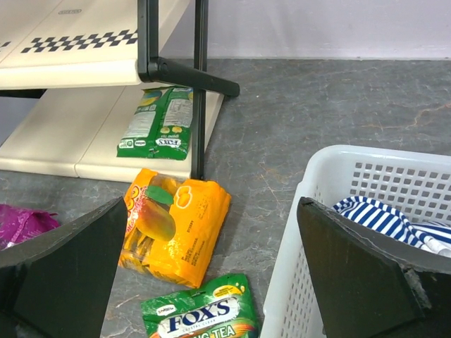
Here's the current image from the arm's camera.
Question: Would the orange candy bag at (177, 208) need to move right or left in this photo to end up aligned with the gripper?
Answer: right

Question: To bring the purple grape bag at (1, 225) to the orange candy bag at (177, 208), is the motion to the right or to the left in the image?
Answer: right

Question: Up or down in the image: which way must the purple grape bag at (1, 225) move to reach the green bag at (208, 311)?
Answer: down

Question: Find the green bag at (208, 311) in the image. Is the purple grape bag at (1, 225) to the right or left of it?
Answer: left

